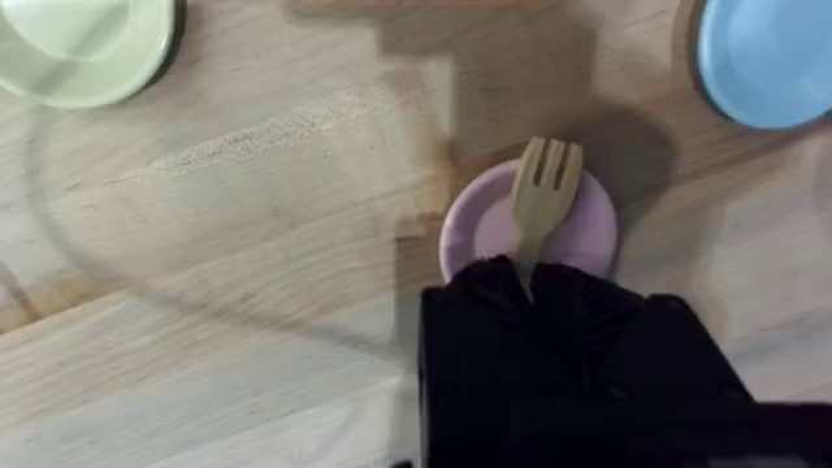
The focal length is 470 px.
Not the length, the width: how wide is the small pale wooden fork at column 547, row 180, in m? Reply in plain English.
The small pale wooden fork at column 547, row 180: about 0.024 metres.
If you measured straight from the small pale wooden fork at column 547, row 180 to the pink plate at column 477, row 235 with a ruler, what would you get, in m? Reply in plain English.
They're about 0.038 metres apart.
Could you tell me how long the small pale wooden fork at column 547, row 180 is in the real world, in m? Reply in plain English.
0.056 metres end to end.
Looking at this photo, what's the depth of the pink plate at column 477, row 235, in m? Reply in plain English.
Approximately 0.209 metres.
